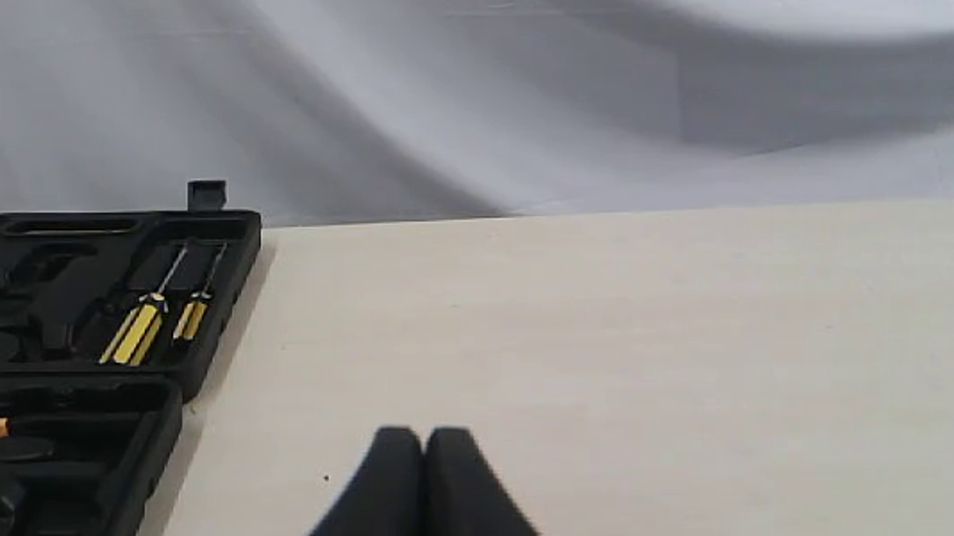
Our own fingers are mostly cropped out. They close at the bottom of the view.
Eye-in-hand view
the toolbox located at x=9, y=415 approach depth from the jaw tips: 0.311 meters.
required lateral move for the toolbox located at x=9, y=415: Left.
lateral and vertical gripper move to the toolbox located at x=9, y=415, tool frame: 0.203 meters left and 0.160 meters down.
